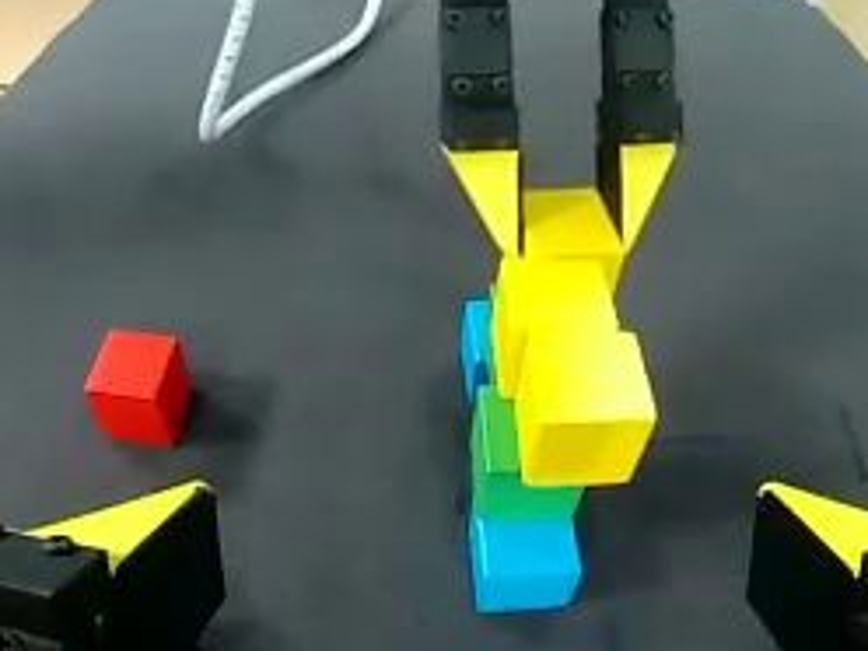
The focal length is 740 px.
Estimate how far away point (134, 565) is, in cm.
7.6
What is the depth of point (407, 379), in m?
0.288
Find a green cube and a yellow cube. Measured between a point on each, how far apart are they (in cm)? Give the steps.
Green cube: pixel (502, 498), depth ≈ 20.4 cm
Yellow cube: pixel (586, 393), depth ≈ 18.0 cm
Difference in the image plane ≈ 4.2 cm
Depth difference = 20.4 - 18.0 = 2.4 cm
Straight-line distance = √(difference in the image plane² + depth difference²) = √(4.2² + 2.4²) = 4.8 cm
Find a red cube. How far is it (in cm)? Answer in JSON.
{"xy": [134, 386], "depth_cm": 23.3}
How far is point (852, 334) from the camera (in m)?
0.330
